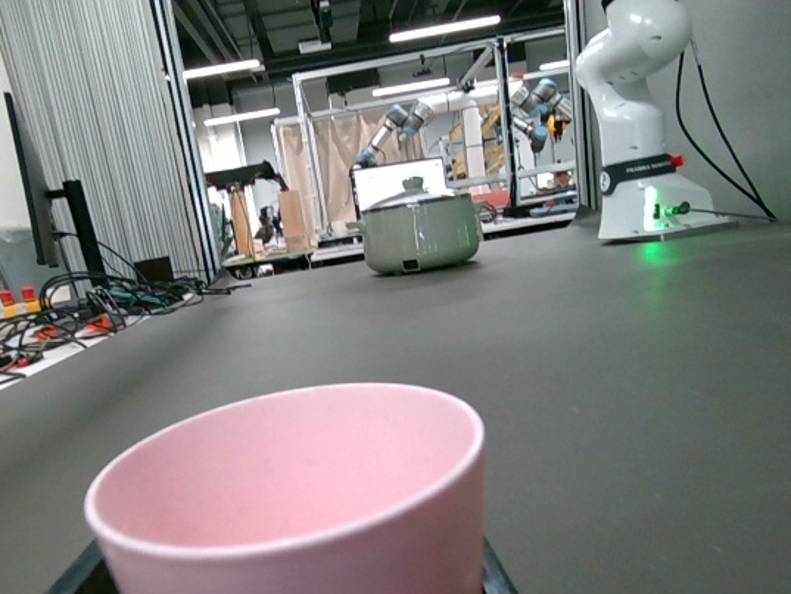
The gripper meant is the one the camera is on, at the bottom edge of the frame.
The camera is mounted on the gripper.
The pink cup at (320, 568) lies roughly 78 millimetres from the fingertips.
